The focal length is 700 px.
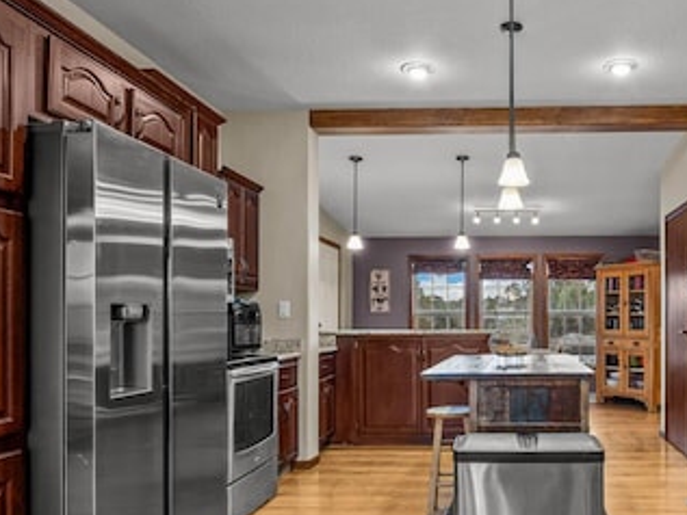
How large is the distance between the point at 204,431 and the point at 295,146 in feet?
9.24

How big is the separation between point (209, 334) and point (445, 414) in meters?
1.56

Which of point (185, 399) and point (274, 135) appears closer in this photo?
point (185, 399)

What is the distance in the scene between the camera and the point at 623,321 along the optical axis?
28.2 feet

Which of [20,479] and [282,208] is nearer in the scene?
[20,479]

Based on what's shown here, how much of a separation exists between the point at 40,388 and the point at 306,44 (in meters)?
2.47

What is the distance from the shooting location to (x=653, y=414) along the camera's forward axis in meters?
7.50

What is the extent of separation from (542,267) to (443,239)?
1.54 m

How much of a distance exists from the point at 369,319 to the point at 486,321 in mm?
1754

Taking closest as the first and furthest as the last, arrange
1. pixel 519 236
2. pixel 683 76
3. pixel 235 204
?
pixel 683 76, pixel 235 204, pixel 519 236

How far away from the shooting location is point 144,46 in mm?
4239

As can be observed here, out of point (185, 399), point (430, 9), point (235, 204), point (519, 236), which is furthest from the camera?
point (519, 236)

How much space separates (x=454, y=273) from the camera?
34.2 ft

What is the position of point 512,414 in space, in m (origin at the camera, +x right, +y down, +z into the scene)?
(0.77, 0.72, 3.11)

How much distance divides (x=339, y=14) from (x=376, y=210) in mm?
5681

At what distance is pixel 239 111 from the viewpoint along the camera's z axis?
5.43 m

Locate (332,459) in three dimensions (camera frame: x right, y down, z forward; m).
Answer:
(-0.07, 1.55, 5.38)

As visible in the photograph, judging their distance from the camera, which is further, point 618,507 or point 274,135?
point 274,135

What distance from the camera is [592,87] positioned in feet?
14.5

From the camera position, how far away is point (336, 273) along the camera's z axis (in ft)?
33.8

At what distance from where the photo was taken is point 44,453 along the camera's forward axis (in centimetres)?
226

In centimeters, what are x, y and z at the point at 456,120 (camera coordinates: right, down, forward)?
(82, -99, 506)

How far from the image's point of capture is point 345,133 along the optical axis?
5.35 meters
